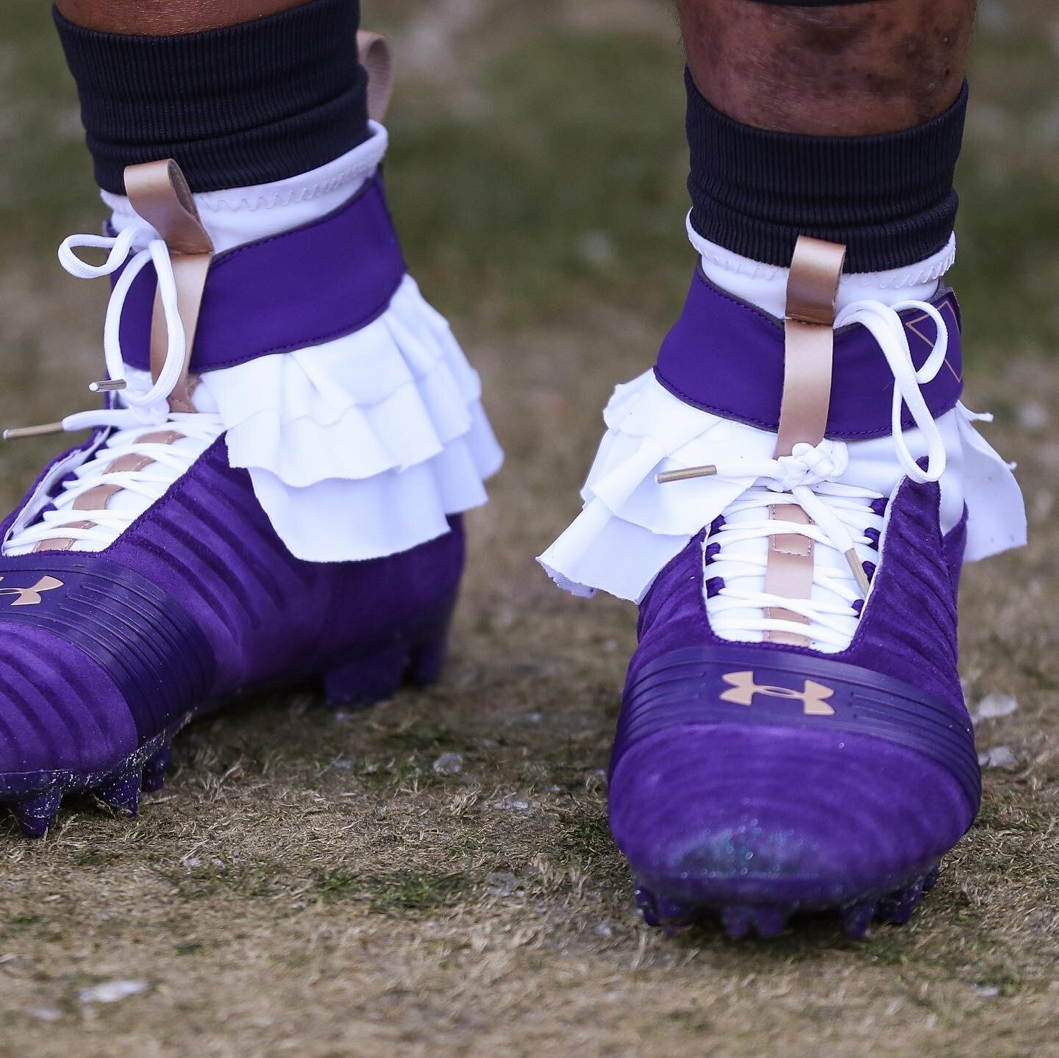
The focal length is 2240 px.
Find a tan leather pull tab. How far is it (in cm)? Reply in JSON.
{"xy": [803, 410], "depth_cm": 72.5}
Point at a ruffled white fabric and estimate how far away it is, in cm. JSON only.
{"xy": [678, 512], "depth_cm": 74.1}
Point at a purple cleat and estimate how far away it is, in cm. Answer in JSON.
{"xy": [790, 605], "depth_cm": 70.2}
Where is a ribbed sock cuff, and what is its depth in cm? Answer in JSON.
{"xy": [823, 187], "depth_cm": 70.2}
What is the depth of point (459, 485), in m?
0.839
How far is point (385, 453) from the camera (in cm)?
79.3
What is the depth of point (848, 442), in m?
0.736
